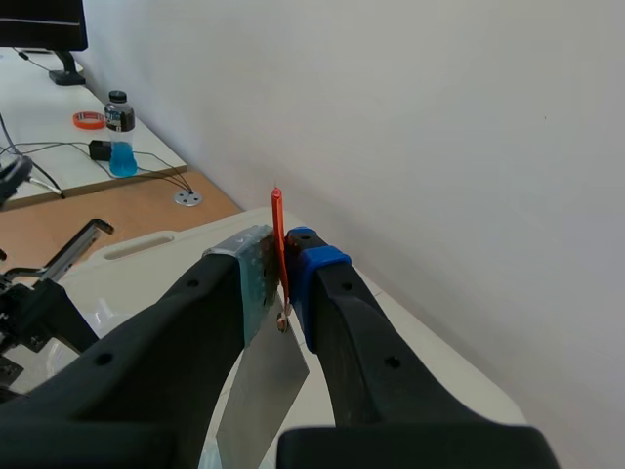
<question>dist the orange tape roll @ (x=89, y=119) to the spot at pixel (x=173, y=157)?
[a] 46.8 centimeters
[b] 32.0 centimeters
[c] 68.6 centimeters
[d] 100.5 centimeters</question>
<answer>b</answer>
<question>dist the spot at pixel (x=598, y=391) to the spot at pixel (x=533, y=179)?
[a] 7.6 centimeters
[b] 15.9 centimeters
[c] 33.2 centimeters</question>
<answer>c</answer>
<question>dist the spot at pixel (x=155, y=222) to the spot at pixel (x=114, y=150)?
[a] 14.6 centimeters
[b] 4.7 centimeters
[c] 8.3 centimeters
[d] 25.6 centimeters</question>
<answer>d</answer>
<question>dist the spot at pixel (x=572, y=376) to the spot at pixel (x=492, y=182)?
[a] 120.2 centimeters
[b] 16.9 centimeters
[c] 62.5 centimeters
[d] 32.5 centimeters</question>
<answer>d</answer>
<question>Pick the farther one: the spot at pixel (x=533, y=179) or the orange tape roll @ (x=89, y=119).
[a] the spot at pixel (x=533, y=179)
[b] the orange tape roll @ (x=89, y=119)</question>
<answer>b</answer>
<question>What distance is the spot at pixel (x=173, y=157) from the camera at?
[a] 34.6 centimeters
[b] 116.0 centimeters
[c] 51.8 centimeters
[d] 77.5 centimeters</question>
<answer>b</answer>
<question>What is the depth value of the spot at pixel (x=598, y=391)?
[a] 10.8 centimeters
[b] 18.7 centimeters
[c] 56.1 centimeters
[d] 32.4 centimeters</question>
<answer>c</answer>
